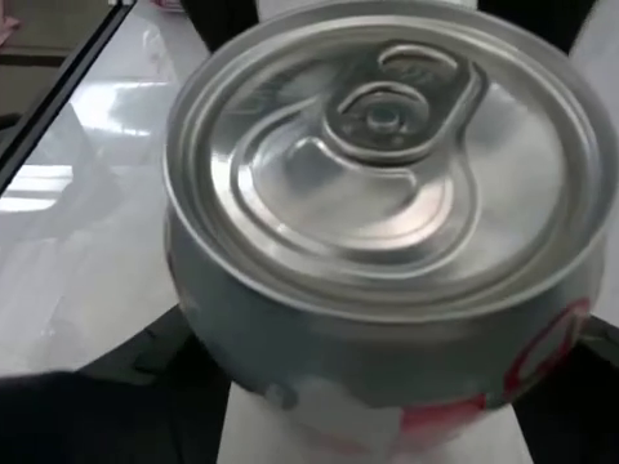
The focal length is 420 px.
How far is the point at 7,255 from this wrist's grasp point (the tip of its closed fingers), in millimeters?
184

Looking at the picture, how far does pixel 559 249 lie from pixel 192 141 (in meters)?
0.06

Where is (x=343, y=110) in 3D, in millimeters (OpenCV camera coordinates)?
(6, -20, 68)

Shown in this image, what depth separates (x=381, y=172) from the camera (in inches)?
2.47

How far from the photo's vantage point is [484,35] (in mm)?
75

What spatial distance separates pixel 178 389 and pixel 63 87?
27.4cm

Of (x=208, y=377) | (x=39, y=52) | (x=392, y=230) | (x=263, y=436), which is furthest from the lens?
(x=39, y=52)

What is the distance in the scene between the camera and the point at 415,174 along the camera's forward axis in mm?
63

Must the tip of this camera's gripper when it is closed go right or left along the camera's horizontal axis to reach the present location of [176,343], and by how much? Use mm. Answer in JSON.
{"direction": "left", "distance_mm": 37}

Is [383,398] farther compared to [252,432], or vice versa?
[252,432]

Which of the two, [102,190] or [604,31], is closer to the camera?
[102,190]

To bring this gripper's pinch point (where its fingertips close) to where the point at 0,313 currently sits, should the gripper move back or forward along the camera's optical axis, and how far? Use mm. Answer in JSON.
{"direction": "forward", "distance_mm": 77}

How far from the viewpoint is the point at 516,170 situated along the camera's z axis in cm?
6.3

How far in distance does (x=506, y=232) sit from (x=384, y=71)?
0.04 metres

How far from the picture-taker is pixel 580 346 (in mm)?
69

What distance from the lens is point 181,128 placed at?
6.9cm

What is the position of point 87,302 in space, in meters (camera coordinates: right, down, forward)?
(-0.097, 0.031, 0.185)

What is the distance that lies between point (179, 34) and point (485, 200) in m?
0.30

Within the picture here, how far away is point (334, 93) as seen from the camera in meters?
0.07

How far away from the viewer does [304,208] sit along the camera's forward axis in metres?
0.06

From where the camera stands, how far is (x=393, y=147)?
6.4 cm

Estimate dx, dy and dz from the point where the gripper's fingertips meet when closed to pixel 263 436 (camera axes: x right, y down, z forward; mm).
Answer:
(-30, 54, 39)

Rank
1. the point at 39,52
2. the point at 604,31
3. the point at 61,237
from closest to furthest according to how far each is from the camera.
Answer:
the point at 61,237 < the point at 604,31 < the point at 39,52

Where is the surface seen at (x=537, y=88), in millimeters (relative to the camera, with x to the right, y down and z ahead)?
(39, -24, 69)

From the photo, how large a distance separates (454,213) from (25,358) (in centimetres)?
18.5

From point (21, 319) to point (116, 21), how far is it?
239 mm

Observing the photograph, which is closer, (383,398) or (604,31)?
(383,398)
